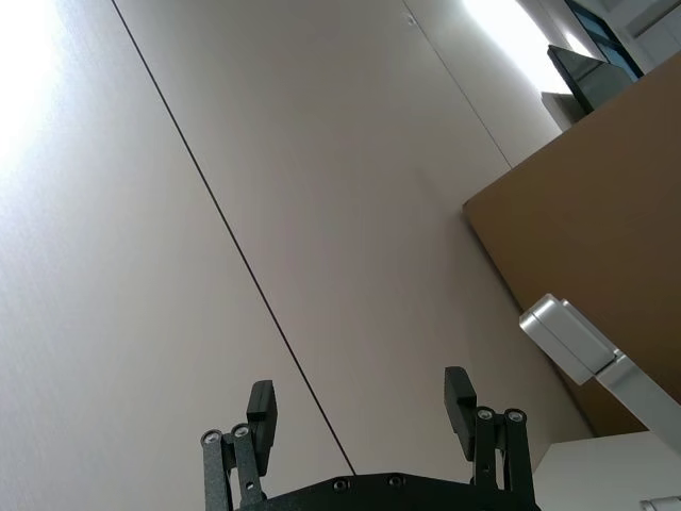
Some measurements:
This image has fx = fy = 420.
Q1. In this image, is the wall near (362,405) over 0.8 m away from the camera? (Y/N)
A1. N

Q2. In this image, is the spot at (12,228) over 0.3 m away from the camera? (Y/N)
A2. Y

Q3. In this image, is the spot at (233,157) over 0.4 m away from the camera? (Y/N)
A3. Y

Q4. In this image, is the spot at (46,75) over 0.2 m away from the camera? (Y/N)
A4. Y

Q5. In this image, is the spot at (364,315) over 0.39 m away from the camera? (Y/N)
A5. Y

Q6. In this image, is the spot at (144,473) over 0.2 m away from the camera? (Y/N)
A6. Y

